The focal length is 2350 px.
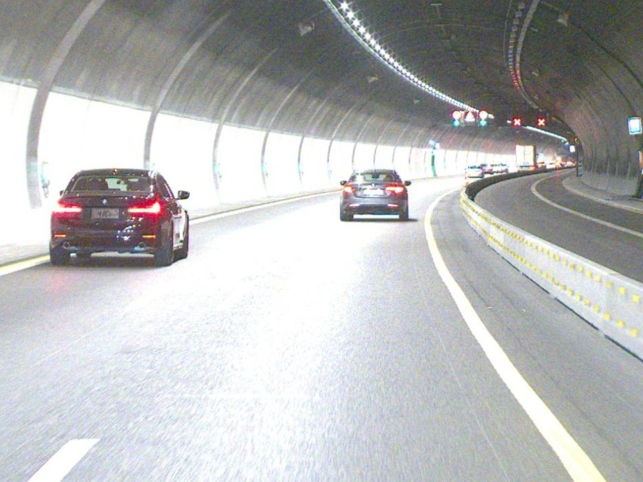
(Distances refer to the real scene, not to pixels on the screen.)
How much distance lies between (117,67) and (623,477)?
142ft

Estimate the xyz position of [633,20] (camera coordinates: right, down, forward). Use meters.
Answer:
(10.24, -7.20, 77.06)

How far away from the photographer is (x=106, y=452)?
12502 millimetres

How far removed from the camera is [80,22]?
4597cm

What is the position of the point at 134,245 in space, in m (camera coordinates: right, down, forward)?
(-2.67, 0.06, 33.77)

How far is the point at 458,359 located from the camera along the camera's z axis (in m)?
18.4

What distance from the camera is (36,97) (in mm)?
45316

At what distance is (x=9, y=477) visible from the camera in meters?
11.4

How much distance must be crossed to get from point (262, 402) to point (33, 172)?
103 feet

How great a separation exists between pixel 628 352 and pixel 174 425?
22.0 feet

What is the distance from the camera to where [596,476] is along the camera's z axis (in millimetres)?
11647

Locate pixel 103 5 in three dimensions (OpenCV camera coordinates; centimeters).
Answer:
(-435, -467, 4695)

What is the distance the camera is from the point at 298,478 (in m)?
11.5

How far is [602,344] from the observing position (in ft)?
66.1

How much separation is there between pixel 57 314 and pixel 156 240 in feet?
31.9

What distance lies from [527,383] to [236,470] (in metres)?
5.01

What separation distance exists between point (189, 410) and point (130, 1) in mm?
35564

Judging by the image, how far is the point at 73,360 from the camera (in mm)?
18160
